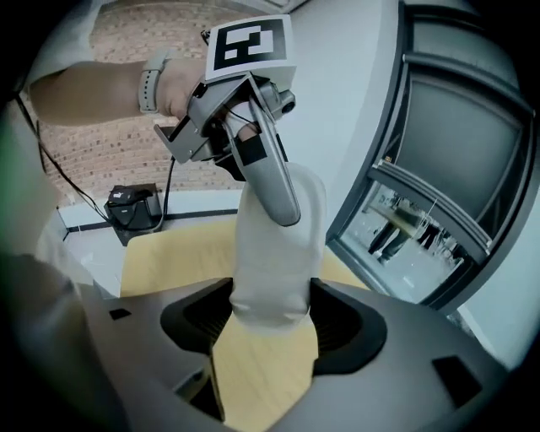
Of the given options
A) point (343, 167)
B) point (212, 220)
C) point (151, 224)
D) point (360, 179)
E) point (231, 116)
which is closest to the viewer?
point (231, 116)

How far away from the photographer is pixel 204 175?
1308 mm

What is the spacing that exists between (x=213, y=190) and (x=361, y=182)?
1.48 m

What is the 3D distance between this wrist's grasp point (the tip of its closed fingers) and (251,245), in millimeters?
30

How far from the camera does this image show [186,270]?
265mm

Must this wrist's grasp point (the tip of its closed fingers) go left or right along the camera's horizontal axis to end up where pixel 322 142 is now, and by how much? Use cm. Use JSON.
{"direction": "right", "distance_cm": 30.0}

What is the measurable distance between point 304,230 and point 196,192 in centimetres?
154.7

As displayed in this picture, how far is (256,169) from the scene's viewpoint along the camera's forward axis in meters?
0.10

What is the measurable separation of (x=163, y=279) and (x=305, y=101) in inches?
43.94

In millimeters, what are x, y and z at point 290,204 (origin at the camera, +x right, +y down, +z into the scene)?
(17, -10, 108)

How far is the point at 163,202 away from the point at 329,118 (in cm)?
173.4

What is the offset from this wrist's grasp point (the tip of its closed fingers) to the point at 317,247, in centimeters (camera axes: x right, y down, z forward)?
(5.1, -2.4, 0.6)

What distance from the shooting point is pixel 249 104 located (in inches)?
3.14

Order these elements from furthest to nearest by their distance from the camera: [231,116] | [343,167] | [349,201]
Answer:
[349,201] → [343,167] → [231,116]

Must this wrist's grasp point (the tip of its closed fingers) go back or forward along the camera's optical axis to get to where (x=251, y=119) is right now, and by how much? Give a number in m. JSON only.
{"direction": "back", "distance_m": 0.021}

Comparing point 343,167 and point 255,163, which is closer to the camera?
point 255,163

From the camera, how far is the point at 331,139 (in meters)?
0.58

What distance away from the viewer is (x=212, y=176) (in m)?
1.36

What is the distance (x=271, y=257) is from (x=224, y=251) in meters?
0.27

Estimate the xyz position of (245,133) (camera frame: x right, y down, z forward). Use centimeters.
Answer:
(-2.0, -6.7, 9.1)

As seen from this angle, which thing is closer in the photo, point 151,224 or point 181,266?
point 181,266

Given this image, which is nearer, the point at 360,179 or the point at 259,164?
the point at 259,164

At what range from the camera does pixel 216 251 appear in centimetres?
33.3

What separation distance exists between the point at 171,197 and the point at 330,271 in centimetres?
160.3

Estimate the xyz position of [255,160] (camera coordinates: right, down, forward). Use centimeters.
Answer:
(-1.2, -4.6, 9.9)

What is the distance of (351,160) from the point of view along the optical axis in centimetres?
58.3

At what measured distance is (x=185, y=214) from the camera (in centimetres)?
139.5
